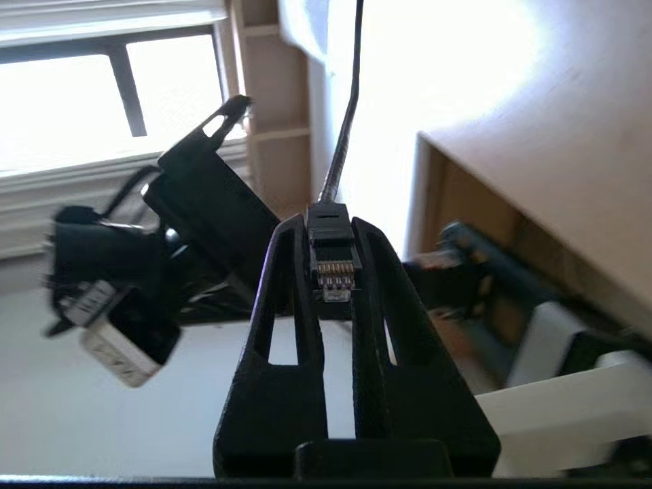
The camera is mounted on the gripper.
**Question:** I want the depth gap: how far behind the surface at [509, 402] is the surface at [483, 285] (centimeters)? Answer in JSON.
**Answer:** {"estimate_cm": 27.0}

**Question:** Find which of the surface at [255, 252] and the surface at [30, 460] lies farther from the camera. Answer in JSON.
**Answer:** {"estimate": "surface at [30, 460]"}

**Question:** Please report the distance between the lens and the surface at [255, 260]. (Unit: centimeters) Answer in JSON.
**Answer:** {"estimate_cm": 27.5}

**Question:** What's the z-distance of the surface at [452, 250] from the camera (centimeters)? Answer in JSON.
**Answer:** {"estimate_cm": 67.3}

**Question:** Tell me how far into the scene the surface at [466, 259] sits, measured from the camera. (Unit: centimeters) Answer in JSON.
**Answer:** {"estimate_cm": 65.3}

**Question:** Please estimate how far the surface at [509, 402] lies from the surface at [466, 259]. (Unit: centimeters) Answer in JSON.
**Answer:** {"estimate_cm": 29.7}

